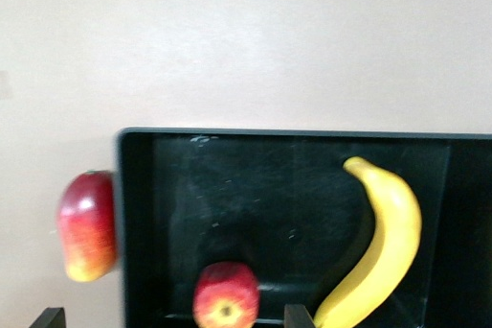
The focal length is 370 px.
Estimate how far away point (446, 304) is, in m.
0.372
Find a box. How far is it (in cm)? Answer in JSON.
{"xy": [269, 200], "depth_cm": 39.6}
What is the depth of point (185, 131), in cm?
31.5
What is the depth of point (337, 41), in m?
0.358
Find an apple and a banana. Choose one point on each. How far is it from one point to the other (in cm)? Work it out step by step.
Apple: at (227, 293), depth ≈ 35.6 cm
Banana: at (386, 261), depth ≈ 34.5 cm
Difference in the image plane ≈ 15.2 cm
Depth difference = 35.6 − 34.5 = 1.1 cm
Distance = √(difference in the image plane² + depth difference²) = √(15.2² + 1.1²) = 15.2 cm
